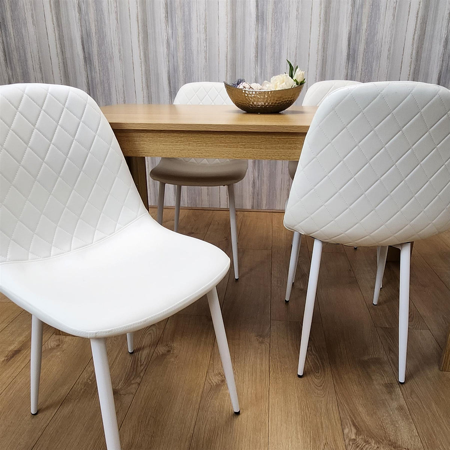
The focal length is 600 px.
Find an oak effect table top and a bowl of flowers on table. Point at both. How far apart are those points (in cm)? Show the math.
Oak effect table top: at (205, 118), depth ≈ 206.7 cm
Bowl of flowers on table: at (267, 92), depth ≈ 214.5 cm
Gap across the image ≈ 24.4 cm
Depth gap = 214.5 − 206.7 = 7.8 cm
Total distance = √(gap across the image² + depth gap²) = √(24.4² + 7.8²) = 25.6 cm
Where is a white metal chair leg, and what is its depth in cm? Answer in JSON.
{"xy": [403, 309], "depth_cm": 194.8}
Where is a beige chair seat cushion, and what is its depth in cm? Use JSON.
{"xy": [199, 171], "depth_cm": 250.3}
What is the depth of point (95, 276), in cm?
171.5
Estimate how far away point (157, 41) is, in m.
3.27
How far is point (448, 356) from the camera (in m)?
2.05
